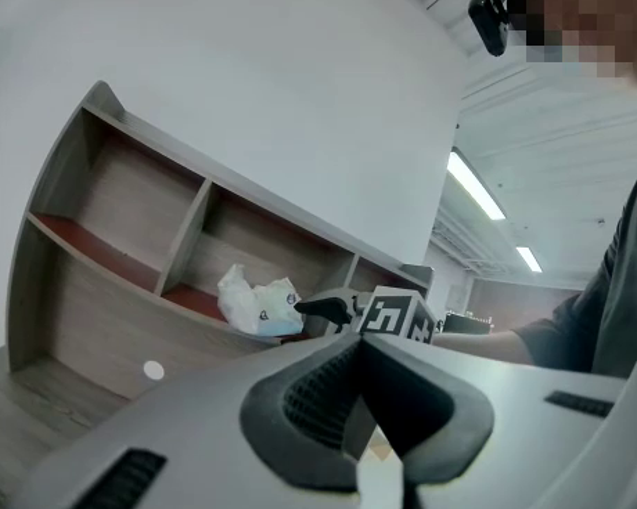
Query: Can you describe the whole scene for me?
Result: A dark gripper sits at the bottom of a tilted indoor view, in front of a pale surface. Behind it are a wood-toned shelf unit with reddish shelf surfaces, a crumpled white plastic bag and a cube-like object with black-and-white markings. On the right, part of a person in dark clothing is visible beneath a white ceiling with bright strip lights.
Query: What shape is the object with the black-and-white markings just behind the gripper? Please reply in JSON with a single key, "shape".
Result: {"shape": "cube-like"}
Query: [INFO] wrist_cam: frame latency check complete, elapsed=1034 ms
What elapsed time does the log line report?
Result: 1034 ms
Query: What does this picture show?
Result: It shows a wide-angle, tilted view past a dark gripper's jaws toward a wooden shelf unit against a pale wall, with part of a person at the right.
Query: How far away does the surface at x=398, y=304 sit from the point where this was shot?
Result: 20.4 cm from the camera.
